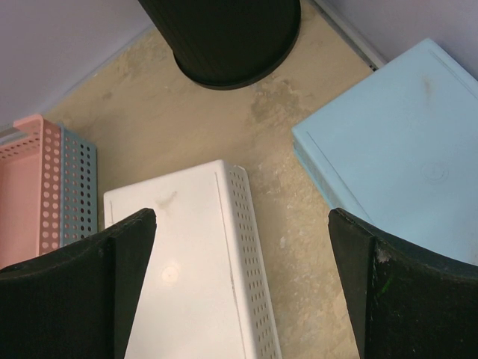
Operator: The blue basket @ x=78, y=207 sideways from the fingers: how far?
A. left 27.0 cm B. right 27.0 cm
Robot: A.
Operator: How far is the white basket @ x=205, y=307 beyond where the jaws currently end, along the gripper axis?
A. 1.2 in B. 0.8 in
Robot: B.
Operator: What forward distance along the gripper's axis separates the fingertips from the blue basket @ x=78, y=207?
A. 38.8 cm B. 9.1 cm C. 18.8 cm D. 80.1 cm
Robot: C.
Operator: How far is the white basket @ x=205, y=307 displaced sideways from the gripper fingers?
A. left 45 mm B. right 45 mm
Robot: A.
